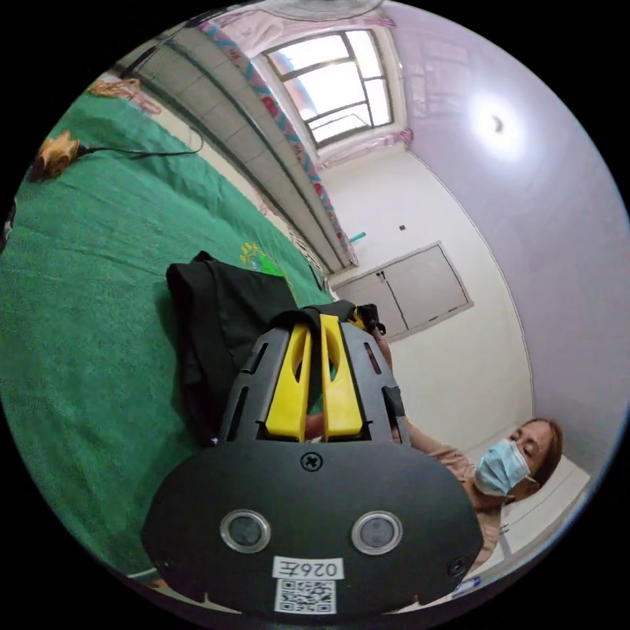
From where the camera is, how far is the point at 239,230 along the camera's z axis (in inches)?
19.04

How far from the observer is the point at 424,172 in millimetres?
2713

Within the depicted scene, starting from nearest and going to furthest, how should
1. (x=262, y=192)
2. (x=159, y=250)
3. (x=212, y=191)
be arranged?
(x=159, y=250)
(x=212, y=191)
(x=262, y=192)

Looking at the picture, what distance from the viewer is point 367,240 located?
2.994 m

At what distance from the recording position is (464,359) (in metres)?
2.342

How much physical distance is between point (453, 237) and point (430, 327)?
5.647ft

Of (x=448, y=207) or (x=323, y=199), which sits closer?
(x=323, y=199)

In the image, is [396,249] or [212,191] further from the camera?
[396,249]

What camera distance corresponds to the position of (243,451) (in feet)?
0.157

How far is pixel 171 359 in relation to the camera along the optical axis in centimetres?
17.9

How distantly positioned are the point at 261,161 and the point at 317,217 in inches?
34.25

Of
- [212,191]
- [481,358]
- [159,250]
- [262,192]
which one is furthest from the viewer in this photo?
[481,358]

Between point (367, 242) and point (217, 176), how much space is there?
117.57 inches

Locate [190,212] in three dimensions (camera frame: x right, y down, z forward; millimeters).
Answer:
(-272, -234, 298)

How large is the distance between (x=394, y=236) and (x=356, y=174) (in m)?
1.700

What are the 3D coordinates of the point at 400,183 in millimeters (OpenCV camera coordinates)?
(1659, -2752, 2856)

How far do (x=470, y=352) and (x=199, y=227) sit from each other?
3446 mm

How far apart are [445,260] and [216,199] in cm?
336.3

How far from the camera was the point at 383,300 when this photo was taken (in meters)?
2.863

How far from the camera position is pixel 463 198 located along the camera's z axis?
229.9 centimetres

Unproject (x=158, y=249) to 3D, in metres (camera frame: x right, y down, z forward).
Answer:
(-0.244, -0.111, 0.206)

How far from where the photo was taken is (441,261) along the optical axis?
8.560ft

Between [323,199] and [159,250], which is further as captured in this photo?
[323,199]
